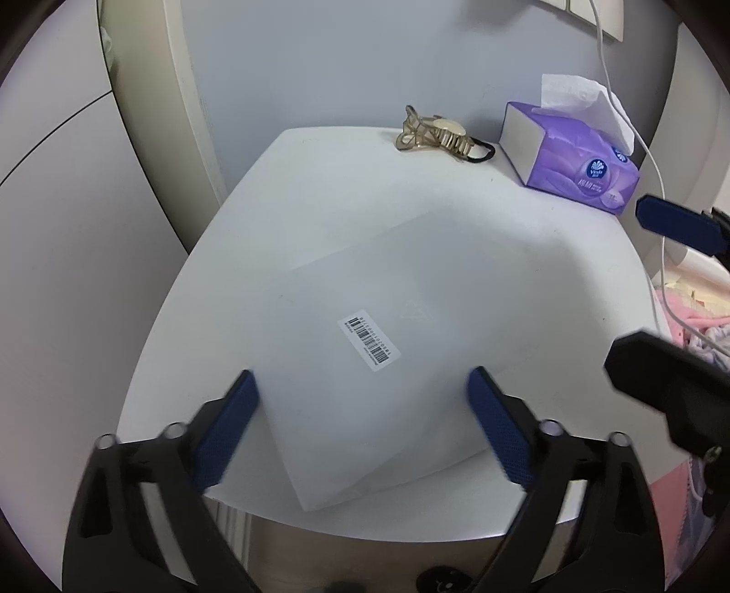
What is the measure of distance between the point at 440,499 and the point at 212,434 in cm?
8.5

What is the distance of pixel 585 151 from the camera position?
15.7 centimetres

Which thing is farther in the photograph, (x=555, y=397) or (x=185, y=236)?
(x=185, y=236)

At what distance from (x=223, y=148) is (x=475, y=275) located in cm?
33.7

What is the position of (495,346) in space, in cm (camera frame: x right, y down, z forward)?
(6.2, 2.3, 12.1)

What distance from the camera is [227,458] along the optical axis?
0.07 metres

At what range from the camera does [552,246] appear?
0.533ft

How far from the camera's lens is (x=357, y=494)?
0.09 meters

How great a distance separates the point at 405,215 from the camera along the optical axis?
6.95 inches

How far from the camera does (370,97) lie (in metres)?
0.25

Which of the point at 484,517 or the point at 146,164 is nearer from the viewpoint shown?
the point at 484,517

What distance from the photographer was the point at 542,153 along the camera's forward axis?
171 mm

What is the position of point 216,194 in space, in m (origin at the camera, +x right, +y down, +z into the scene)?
(-0.196, -0.139, 0.324)

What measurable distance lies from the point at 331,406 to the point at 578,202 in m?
0.27

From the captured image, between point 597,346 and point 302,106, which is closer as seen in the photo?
point 597,346

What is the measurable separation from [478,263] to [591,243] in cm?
11.8

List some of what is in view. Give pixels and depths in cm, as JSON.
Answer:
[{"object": "flat translucent plastic bag", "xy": [383, 338], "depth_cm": 12.0}, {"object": "small white table", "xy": [347, 183], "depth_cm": 20.1}]

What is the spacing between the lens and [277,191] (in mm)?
198
